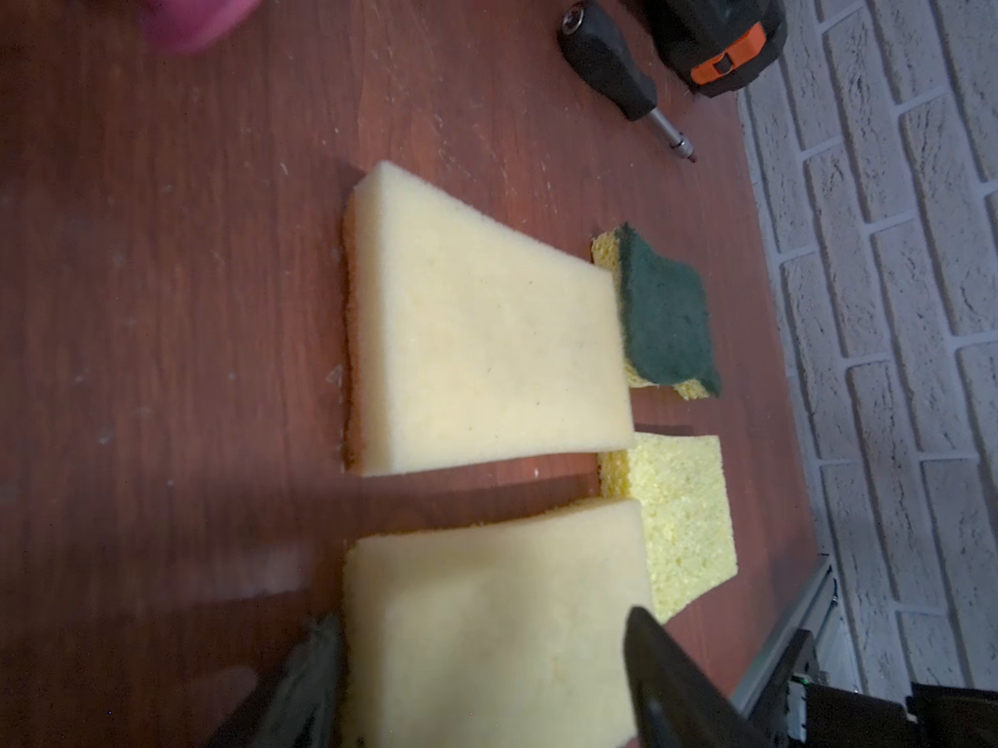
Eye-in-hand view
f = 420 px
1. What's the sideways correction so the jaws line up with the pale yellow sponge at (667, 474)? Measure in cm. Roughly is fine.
right 9
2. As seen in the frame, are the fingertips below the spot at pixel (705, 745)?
no
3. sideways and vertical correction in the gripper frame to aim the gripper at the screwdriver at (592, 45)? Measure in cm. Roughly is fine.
right 6, then up 14
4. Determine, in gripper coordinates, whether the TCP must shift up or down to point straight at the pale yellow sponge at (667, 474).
down
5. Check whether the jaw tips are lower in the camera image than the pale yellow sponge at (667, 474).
yes
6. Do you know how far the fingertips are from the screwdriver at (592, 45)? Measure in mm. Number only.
256
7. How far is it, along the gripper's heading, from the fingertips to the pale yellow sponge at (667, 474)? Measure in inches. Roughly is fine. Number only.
4
